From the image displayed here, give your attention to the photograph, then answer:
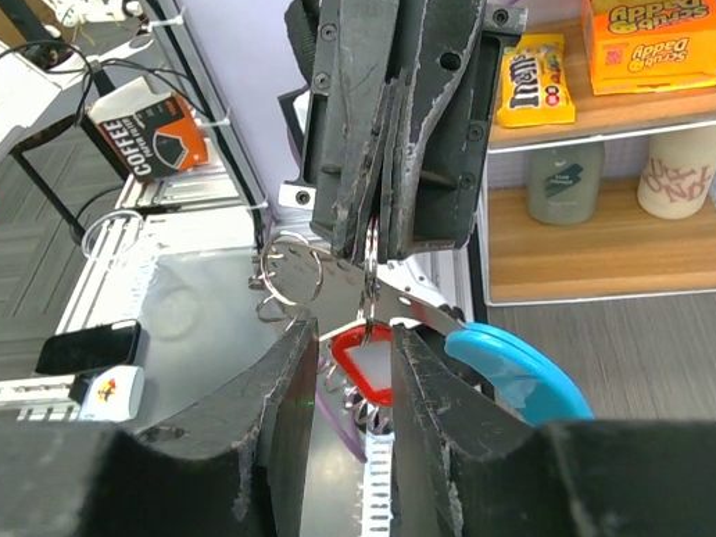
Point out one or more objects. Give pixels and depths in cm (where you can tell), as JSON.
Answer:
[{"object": "orange box", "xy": [644, 24], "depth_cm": 47.3}, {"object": "yellow bag", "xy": [536, 77], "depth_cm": 49.3}, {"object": "key", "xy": [361, 367]}]

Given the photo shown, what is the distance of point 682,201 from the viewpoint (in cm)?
65.1

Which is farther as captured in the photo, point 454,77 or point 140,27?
point 140,27

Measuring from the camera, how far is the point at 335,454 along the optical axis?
23.15 inches

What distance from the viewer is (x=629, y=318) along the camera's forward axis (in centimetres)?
61.9

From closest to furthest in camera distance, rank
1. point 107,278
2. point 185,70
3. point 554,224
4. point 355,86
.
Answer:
point 355,86
point 185,70
point 554,224
point 107,278

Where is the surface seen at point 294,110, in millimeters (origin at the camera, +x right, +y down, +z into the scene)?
(-64, -161, 555)

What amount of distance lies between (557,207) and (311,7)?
0.492 meters

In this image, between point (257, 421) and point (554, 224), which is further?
point (554, 224)

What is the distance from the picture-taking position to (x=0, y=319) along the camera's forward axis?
6.379ft

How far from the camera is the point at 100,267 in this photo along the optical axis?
0.845 m

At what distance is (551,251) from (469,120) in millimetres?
518

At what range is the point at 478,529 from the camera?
5.4 cm

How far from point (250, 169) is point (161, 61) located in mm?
181

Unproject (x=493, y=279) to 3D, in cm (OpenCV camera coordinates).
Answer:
(16.9, 1.4, 67.8)

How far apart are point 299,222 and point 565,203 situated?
37.6cm

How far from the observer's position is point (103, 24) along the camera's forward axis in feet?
3.671

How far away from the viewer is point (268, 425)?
7.9cm
